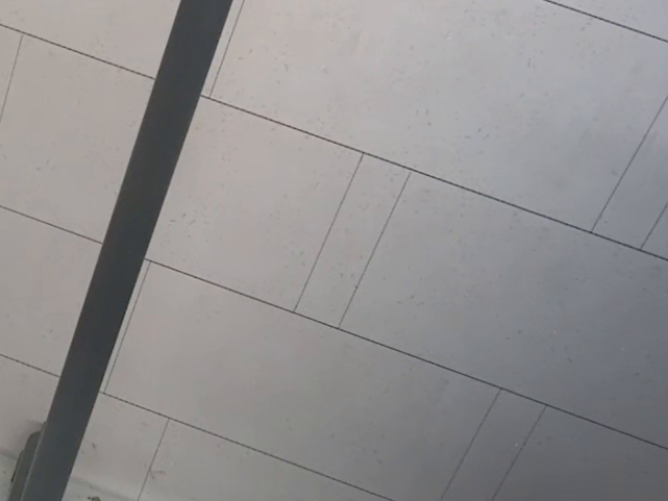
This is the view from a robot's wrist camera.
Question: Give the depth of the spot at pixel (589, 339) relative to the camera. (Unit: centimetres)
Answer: Estimated at 64.3 centimetres.

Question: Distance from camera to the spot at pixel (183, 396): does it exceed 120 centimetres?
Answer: no

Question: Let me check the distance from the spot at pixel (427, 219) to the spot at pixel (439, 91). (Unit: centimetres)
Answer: I'd say 9.1 centimetres.

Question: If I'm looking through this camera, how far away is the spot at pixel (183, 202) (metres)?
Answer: Its depth is about 0.550 metres.

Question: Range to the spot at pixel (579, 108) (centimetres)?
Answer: Roughly 58.2 centimetres.

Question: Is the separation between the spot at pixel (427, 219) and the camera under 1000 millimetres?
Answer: yes

